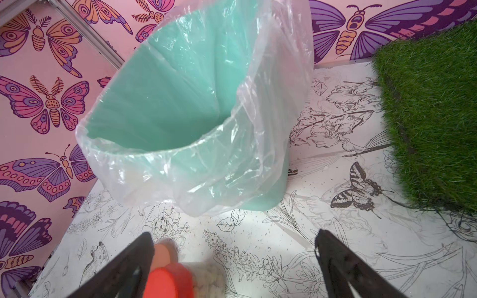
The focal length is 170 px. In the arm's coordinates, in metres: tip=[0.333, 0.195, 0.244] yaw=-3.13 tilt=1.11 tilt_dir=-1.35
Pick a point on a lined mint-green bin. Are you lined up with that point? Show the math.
Lined mint-green bin: at (219, 133)
Spot straight below the gripper: (291, 261)
Gap right in the image ≈ 0.001 m
Gap up in the image ≈ 0.054 m
Image right, in the arm's axes = (cos(yaw), sin(yaw)) = (cos(-3.13), sin(-3.13)) = (-1.000, -0.012)
Image up, in the arm's axes = (-sin(yaw), cos(yaw)) = (0.012, -1.000)
Move = gap right · image right + gap up · image up = 0.001 · (-1.000, -0.012) + 0.054 · (0.012, -1.000) = (0.000, -0.054) m
Target = tip + move = (0.333, 0.195) + (0.000, -0.054) = (0.333, 0.141) m
Length of the move = √(0.000² + (-0.054)²) = 0.054 m
Lined up (within 0.02 m)? 0.054 ≥ 0.02, so no
